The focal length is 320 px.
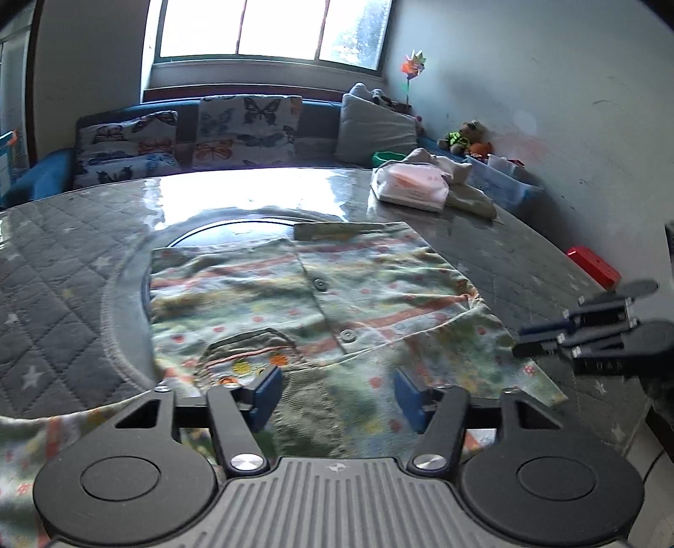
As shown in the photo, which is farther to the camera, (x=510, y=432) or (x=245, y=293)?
(x=245, y=293)

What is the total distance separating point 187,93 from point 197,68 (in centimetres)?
41.6

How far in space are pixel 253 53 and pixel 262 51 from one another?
0.08 meters

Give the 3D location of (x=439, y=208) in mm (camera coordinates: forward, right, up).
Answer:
(525, 179, 159)

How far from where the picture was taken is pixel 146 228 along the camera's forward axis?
35.0 centimetres

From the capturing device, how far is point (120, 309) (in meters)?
0.24

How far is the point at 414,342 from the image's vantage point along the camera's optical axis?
24.4 cm

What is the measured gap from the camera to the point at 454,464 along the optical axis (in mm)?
62

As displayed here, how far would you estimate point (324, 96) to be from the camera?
212.4 cm

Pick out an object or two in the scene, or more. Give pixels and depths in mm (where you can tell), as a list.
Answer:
- bench [63, 270]
- shirt [312, 312]: 282 mm

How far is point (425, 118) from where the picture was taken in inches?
86.07

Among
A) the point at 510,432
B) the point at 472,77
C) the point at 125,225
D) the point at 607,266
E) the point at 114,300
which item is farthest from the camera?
the point at 472,77

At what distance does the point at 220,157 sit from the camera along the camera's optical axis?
154.0 centimetres

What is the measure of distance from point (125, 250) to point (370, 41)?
314.2 cm

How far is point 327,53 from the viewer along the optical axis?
2.22m

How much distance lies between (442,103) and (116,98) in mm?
2274

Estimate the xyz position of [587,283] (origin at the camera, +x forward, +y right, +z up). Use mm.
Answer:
(459, 469, 25)

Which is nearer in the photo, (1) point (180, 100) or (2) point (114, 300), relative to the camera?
(2) point (114, 300)
